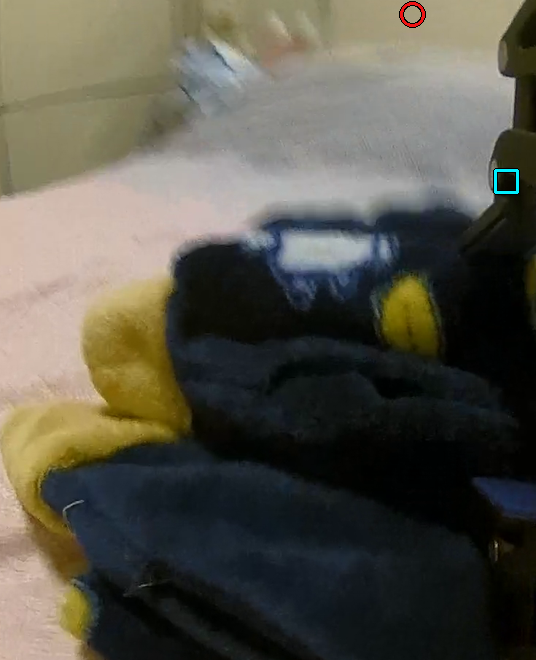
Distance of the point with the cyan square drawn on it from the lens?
~93 mm

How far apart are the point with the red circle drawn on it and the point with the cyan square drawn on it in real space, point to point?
~1781 mm

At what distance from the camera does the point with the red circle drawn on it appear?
~1506 mm

